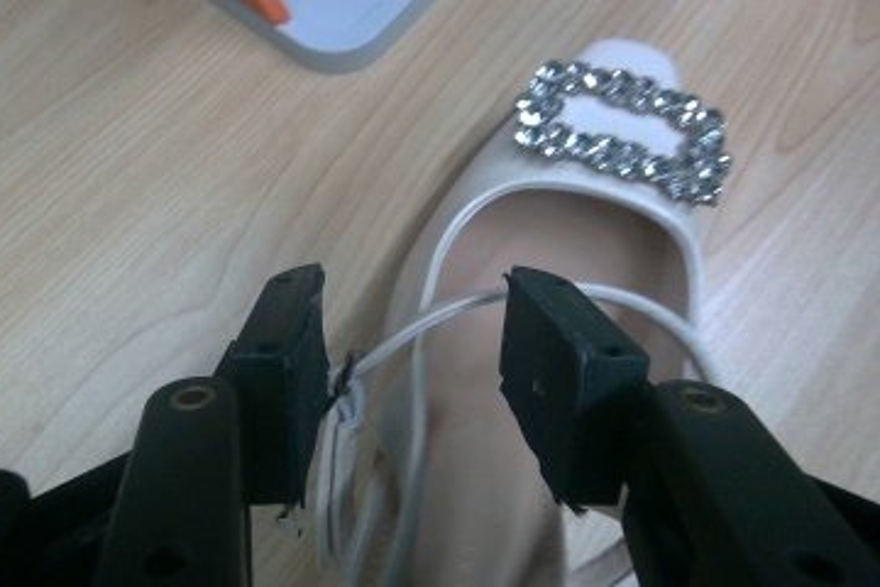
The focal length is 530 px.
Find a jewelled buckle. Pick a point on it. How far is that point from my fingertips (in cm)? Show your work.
Where the fingertips would meet: at (414, 303), depth: about 11.2 cm
Jewelled buckle: at (688, 177), depth: about 13.8 cm
Forward = object depth - fingertip depth = 13.8 - 11.2 = 2.6 cm
Right of the fingertips: about 7.4 cm
Down from the fingertips: about -3.2 cm
Distance = sqrt(forward^2 + right^2 + down^2) = sqrt(2.6^2 + 7.4^2 + (-3.2)^2) = 8.5 cm
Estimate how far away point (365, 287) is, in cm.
17.5
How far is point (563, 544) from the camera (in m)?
0.151
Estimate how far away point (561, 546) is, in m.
0.150
